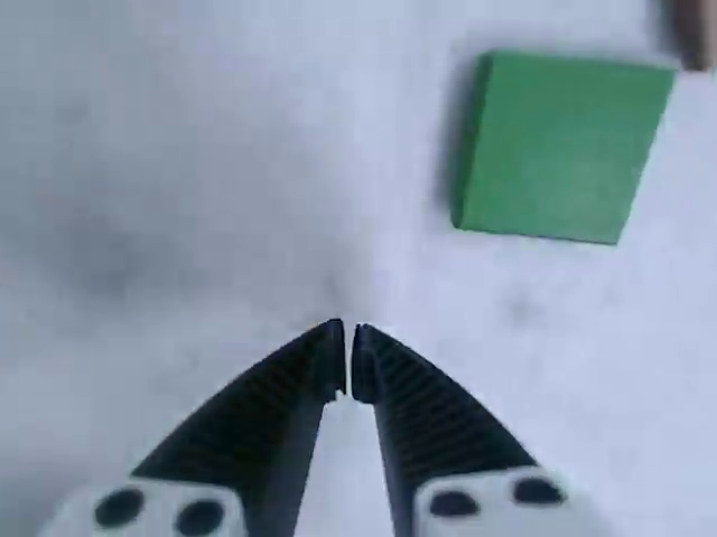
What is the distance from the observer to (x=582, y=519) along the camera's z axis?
0.07 meters

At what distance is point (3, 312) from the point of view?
12.8 centimetres

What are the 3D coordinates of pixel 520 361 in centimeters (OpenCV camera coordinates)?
(3.8, 2.4, 13.1)

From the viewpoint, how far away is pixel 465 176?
0.10 m

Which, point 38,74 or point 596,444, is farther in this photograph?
point 596,444

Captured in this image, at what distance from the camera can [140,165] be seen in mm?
112

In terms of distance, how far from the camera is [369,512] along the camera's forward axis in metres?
0.15

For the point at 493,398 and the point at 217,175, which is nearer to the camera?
the point at 217,175

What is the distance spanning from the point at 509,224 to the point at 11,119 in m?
0.11

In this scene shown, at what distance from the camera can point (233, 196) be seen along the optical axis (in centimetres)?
11.4

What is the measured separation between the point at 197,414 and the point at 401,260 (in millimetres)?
55

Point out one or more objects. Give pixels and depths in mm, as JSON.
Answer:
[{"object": "green square", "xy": [560, 144], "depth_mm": 98}]

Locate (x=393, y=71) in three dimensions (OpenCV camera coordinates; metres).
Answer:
(0.004, -0.040, 0.103)

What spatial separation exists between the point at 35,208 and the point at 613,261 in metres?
0.14

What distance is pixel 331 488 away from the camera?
0.493ft

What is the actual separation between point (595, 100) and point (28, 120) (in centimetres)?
11.6

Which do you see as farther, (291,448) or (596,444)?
(596,444)

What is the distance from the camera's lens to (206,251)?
0.12m
